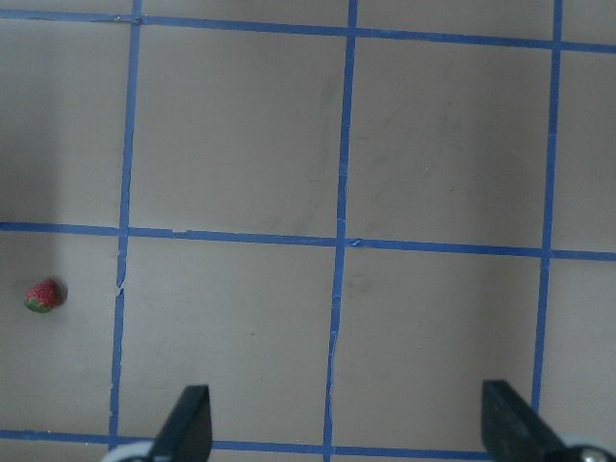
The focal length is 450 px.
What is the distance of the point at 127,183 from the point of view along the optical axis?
50.1 centimetres

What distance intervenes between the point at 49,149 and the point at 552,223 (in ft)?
1.889

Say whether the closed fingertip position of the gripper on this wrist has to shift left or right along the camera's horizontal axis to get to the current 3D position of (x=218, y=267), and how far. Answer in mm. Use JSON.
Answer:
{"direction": "left", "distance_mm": 114}

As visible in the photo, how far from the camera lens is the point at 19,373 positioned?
501 mm

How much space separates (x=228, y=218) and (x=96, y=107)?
0.633ft

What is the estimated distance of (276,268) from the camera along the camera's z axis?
1.659 ft

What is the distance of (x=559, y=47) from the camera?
0.508m

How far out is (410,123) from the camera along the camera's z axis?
506mm

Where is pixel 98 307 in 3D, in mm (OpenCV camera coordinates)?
(-237, 84, 502)

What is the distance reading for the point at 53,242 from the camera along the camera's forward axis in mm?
500

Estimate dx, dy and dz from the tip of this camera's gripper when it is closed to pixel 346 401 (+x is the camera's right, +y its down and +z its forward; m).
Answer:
(0.030, 0.135, 0.349)

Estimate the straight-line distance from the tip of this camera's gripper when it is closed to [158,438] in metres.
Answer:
0.069

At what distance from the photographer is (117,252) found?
501mm

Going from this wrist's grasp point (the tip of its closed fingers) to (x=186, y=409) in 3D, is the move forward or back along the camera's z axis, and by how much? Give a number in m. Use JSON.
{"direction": "back", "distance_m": 0.032}

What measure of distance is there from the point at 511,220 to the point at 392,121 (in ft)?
0.581

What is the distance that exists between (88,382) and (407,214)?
408 millimetres

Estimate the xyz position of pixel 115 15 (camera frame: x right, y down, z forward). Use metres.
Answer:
(-0.218, -0.243, 0.498)

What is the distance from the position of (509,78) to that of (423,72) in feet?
0.326

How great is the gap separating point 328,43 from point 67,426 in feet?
1.718

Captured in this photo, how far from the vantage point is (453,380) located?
511 millimetres

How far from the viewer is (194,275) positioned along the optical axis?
0.504 m

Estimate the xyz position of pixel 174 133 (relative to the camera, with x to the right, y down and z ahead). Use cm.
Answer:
(-15.1, -11.1, 50.1)
